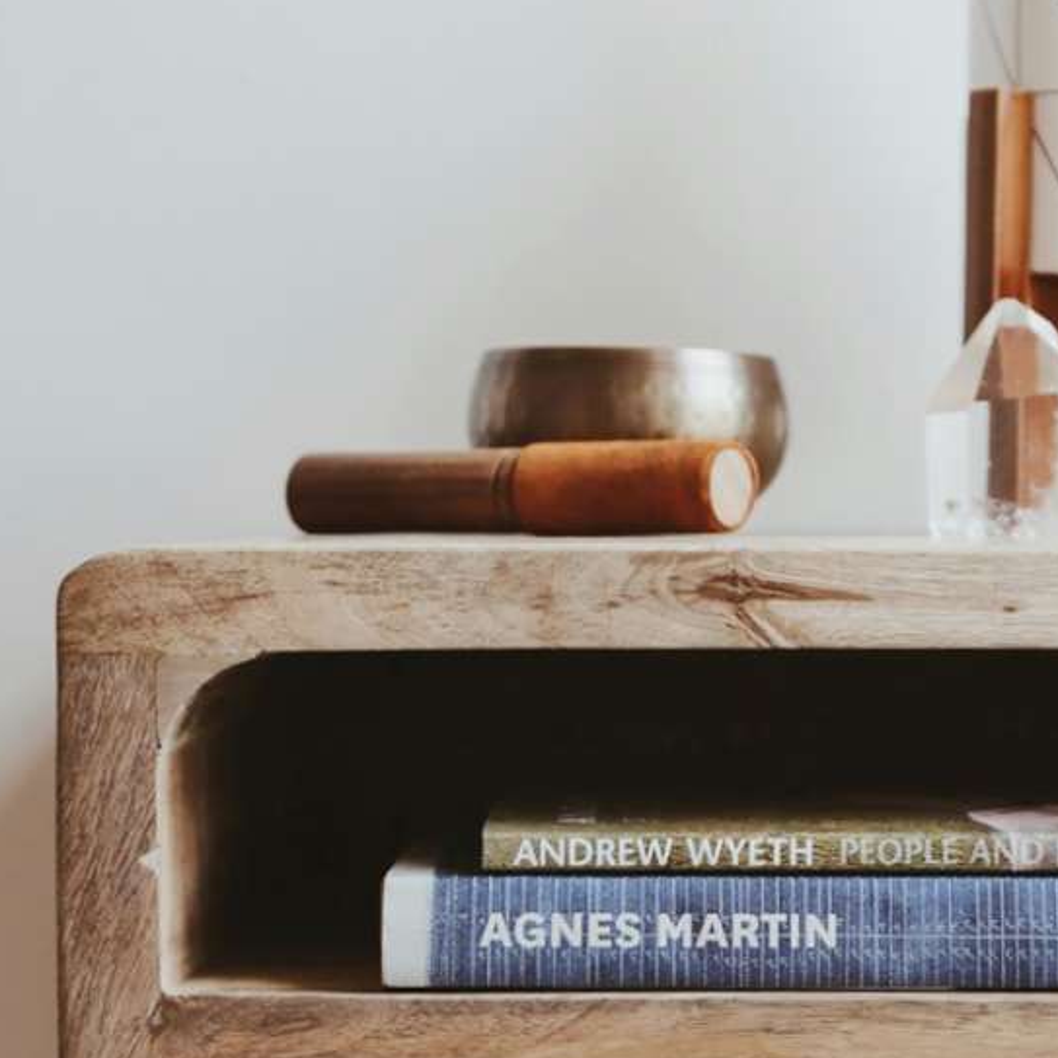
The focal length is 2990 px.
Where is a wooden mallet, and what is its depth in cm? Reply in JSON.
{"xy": [529, 491], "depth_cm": 79.4}
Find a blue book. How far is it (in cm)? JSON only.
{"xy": [918, 934], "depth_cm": 74.3}
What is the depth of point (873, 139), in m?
0.987
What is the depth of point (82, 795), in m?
0.730
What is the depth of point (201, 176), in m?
0.986
